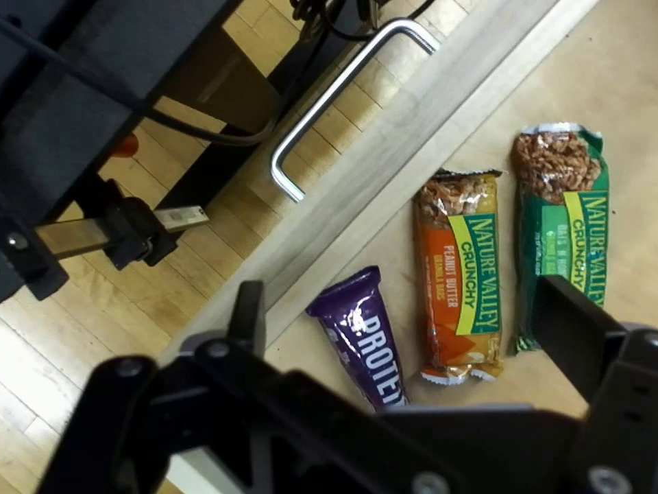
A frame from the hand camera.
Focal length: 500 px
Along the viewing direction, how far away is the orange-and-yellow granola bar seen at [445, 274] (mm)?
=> Around 284 millimeters.
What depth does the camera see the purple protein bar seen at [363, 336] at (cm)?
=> Looks like 28.9 centimeters.
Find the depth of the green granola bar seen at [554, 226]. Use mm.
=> Around 271 millimeters.
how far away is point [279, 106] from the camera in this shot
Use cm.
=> 82.6 centimeters from the camera.
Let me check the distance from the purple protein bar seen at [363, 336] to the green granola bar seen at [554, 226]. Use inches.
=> Around 4.7 inches.
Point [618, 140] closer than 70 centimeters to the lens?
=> yep
